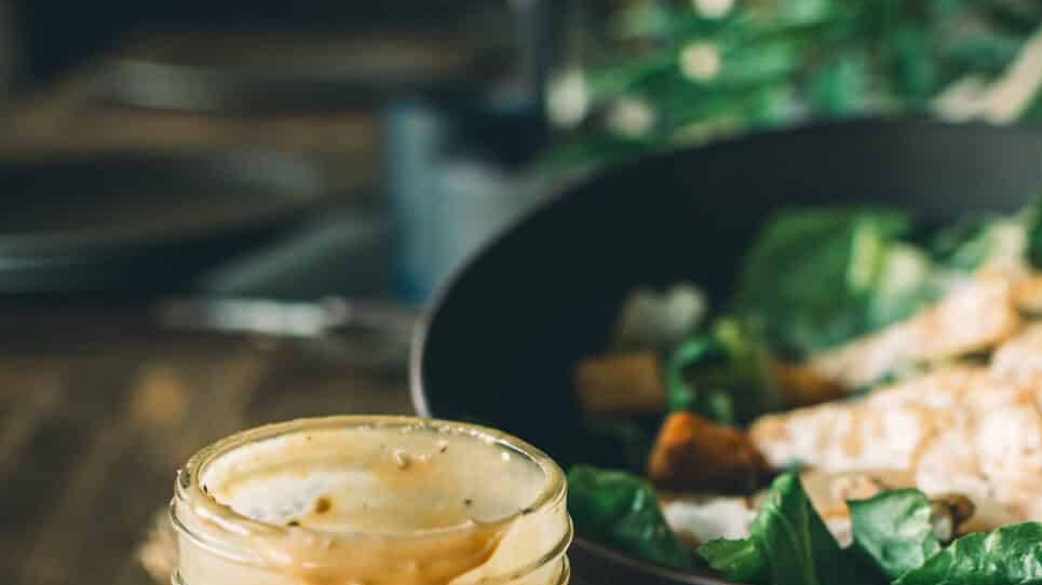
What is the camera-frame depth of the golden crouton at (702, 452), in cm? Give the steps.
Edges: (646, 468), (771, 468)
Real size across the line of sight ≈ 2.8 cm
Size in pixels = 771 - 646 = 125 px
Focal length ≈ 2740 px
Distance from the camera = focal length × real size / size in pixels = 2740 × 2.8 / 125 = 61.4 cm
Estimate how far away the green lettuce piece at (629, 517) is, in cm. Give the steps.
Edges: (569, 512), (687, 551)
Real size across the line of sight ≈ 2.5 cm
Size in pixels = √((687 - 569)² + (551 - 512)²) = 124 px
Distance from the camera = focal length × real size / size in pixels = 2740 × 2.5 / 124 = 55.2 cm
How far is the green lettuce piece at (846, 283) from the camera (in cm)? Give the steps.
Edges: (735, 283), (938, 283)
Real size across the line of sight ≈ 5.6 cm
Size in pixels = 938 - 735 = 203 px
Distance from the camera = focal length × real size / size in pixels = 2740 × 5.6 / 203 = 75.6 cm
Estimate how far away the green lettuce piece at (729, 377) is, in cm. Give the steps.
Edges: (665, 371), (777, 371)
Real size across the line of sight ≈ 2.8 cm
Size in pixels = 777 - 665 = 112 px
Distance from the camera = focal length × real size / size in pixels = 2740 × 2.8 / 112 = 68.5 cm
